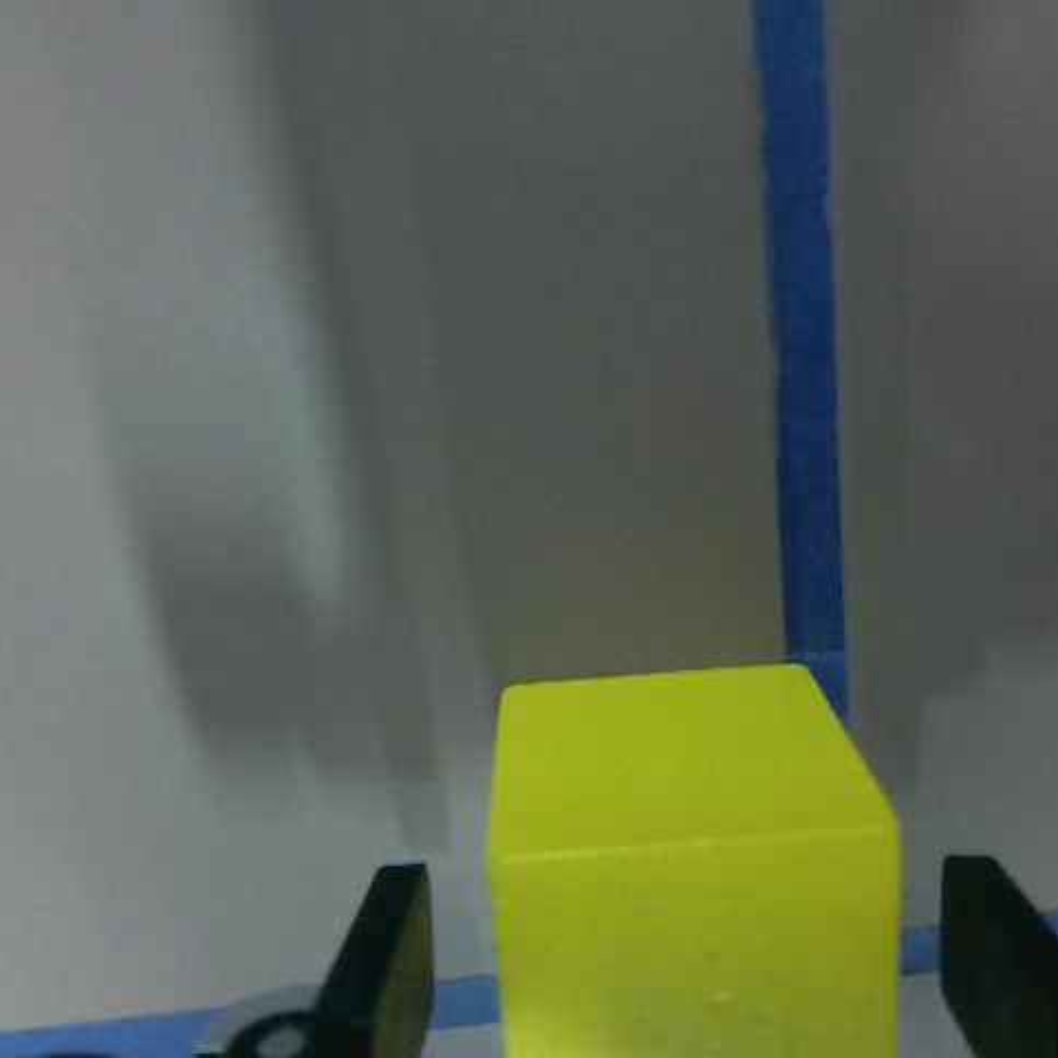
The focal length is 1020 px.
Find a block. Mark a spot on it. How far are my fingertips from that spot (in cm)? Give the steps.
Where the fingertips would meet: pixel (682, 899), depth: about 16.0 cm
Block: pixel (697, 847), depth: about 12.2 cm
Forward = object depth - fingertip depth = 12.2 - 16.0 = -3.8 cm
Right of the fingertips: about -0.1 cm
Down from the fingertips: about -2.0 cm
Distance = sqrt(forward^2 + right^2 + down^2) = sqrt((-3.8)^2 + (-0.1)^2 + (-2.0)^2) = 4.3 cm
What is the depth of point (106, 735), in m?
0.166
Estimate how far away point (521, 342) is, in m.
0.153
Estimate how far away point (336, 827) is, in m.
0.173
